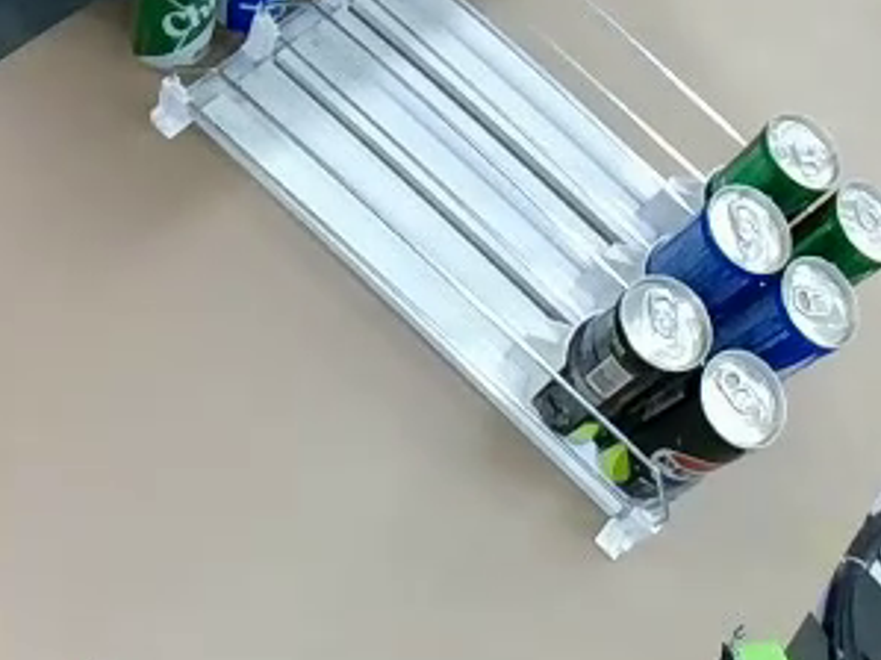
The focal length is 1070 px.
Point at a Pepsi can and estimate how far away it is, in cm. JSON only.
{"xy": [735, 243], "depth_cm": 52.4}
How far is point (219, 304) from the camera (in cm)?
59.4
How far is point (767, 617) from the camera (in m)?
0.618
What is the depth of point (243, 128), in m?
0.629
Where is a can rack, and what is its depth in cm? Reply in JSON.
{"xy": [408, 131], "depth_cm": 65.8}
